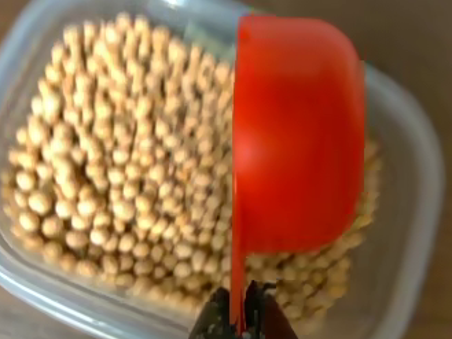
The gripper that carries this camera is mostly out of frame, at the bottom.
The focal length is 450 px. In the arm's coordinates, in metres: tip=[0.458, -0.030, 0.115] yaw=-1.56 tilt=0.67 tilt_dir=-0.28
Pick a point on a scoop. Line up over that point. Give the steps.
Scoop: at (297, 104)
Where the gripper would land: (226, 336)
Offset right in the picture ~ 0.013 m
Offset up in the picture ~ 0.049 m
Picture right, in the arm's axes = (cos(yaw), sin(yaw)) = (cos(-1.56), sin(-1.56)) = (0.011, -1.000)
Picture up, in the arm's axes = (-sin(yaw), cos(yaw)) = (1.000, 0.011)
Move = offset right * picture right + offset up * picture up = 0.013 * (0.011, -1.000) + 0.049 * (1.000, 0.011) = (0.049, -0.012) m
Target = tip + move = (0.458, -0.030) + (0.049, -0.012) = (0.507, -0.042) m
Length of the move = sqrt(0.049**2 + (-0.012)**2) = 0.050 m
Lined up to begin with (within 0.02 m)? 0.050 >= 0.02, so no
